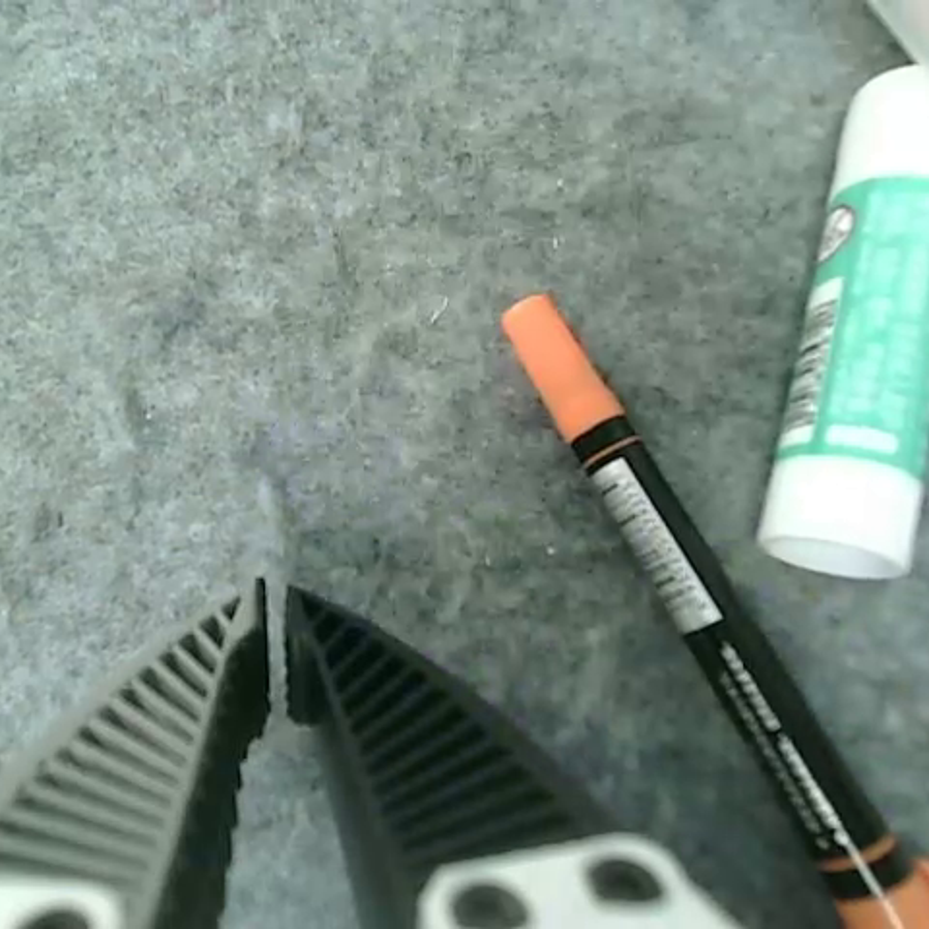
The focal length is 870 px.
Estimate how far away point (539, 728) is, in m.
0.137
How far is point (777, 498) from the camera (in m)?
0.133
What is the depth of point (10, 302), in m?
0.168
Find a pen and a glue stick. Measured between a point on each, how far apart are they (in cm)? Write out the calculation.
Pen: pixel (871, 879), depth ≈ 11.7 cm
Glue stick: pixel (840, 511), depth ≈ 12.5 cm
Gap in the image plane ≈ 4.9 cm
Depth gap = 12.5 − 11.7 = 0.8 cm
Distance = √(gap in the image plane² + depth gap²) = √(4.9² + 0.8²) = 5.0 cm
